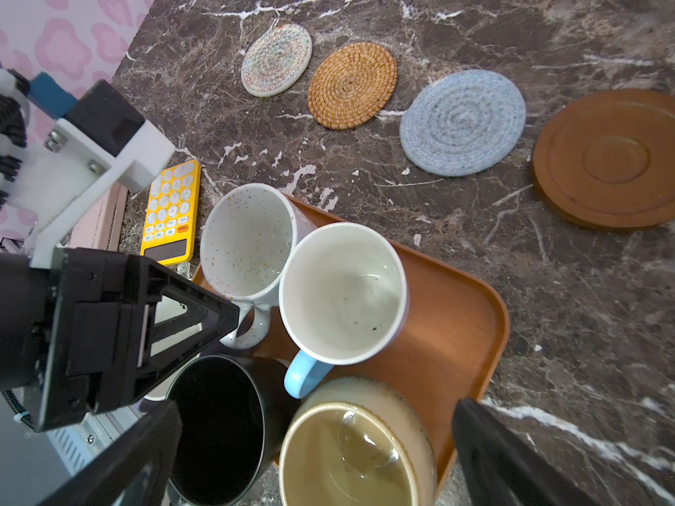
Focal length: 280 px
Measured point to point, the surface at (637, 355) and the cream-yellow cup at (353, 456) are nine inches apart.
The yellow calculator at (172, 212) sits fourteen inches from the camera.
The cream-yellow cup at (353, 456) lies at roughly nine inches from the camera.
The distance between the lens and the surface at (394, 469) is nine inches.
